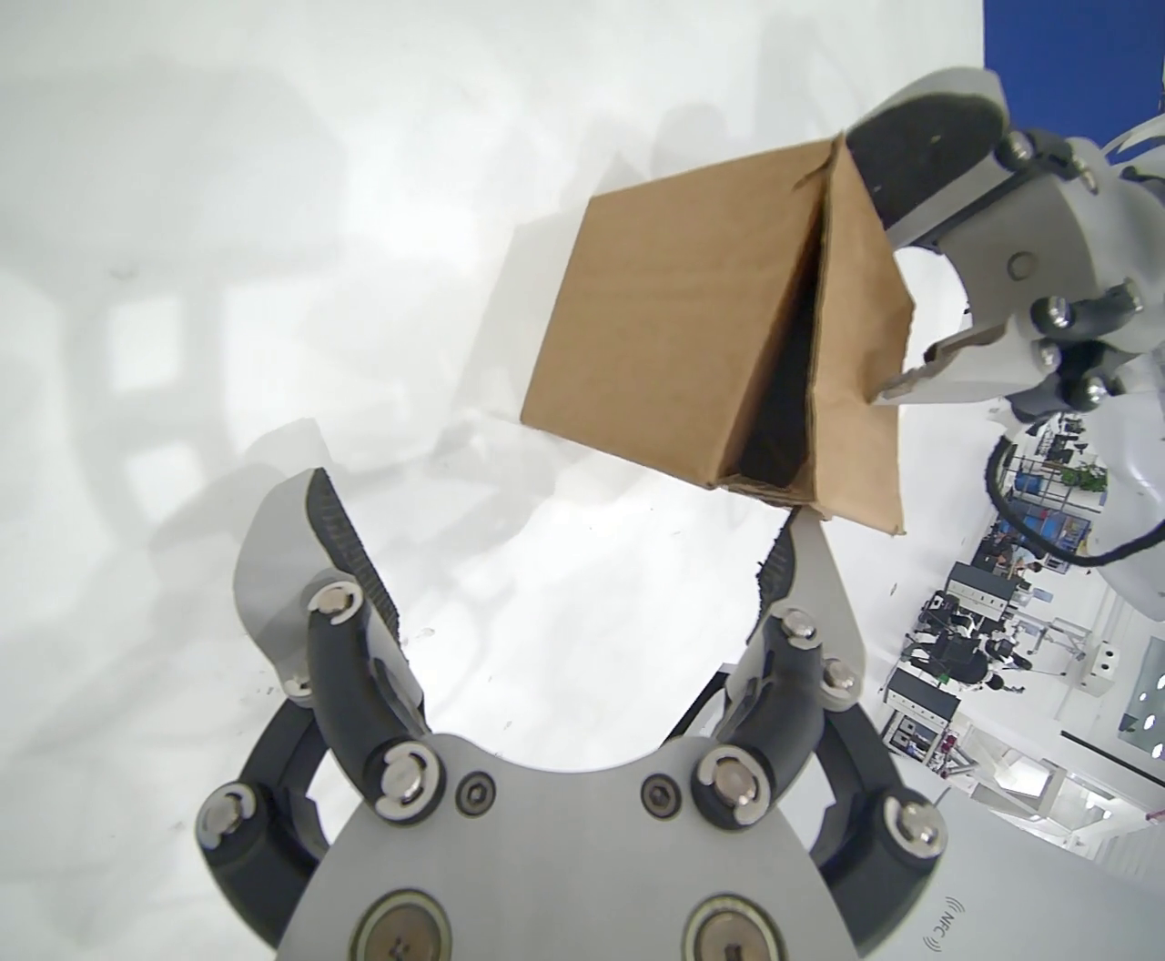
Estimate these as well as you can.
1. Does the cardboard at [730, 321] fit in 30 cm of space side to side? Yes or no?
yes
